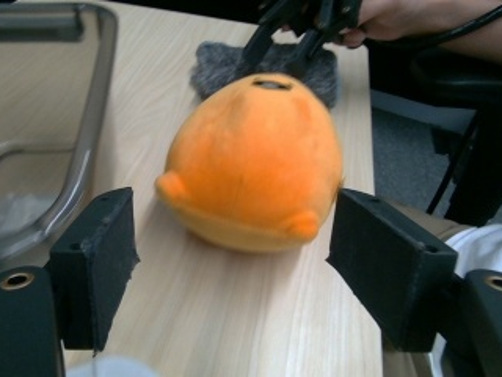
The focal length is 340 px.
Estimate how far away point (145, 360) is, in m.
0.217
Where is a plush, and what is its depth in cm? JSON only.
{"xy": [248, 184], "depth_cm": 20.4}
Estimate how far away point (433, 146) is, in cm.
139.5
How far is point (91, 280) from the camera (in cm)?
7.0
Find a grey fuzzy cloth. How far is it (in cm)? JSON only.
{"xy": [221, 66], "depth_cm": 41.9}
